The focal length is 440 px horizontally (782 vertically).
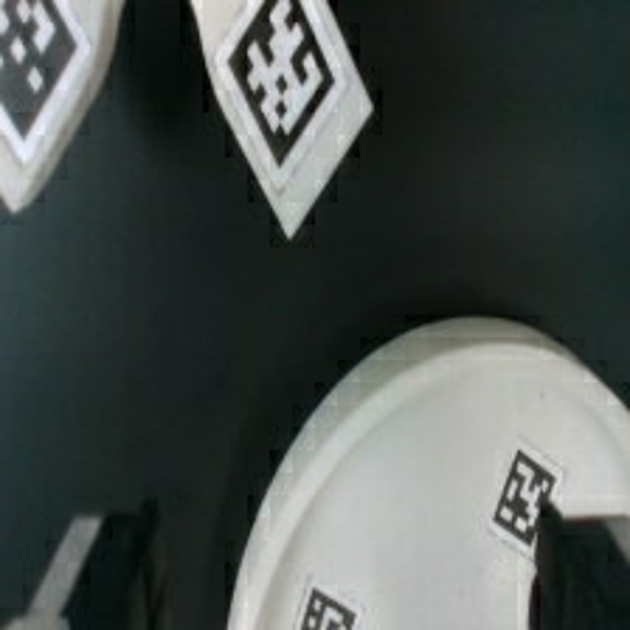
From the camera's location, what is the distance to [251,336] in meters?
0.166

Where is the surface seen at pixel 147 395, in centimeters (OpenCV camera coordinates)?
(-6.4, 1.8, 16.5)

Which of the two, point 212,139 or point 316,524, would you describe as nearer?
point 212,139

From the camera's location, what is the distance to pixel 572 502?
18.9 cm

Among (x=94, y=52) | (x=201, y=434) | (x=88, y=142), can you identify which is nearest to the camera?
(x=94, y=52)

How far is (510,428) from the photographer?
18.0 cm

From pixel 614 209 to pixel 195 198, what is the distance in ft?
0.519

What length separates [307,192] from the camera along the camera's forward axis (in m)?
0.117

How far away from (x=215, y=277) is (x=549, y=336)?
13.1 centimetres

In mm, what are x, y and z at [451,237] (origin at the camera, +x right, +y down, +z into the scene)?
(50, -15, 167)

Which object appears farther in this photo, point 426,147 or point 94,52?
point 426,147

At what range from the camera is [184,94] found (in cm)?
15.0

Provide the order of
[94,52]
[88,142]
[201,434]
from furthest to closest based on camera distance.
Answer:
[201,434]
[88,142]
[94,52]

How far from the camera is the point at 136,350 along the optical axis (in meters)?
0.162

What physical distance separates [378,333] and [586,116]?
89 mm

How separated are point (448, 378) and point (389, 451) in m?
0.028

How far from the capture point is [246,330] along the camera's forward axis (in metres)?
0.165

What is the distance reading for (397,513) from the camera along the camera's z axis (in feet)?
0.597

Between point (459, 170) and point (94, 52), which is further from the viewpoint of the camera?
point (459, 170)

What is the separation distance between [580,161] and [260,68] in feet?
0.415

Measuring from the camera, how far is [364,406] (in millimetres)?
158

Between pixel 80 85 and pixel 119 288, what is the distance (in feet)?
0.188

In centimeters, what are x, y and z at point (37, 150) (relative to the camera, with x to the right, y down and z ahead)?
(-6.9, -2.2, 11.0)
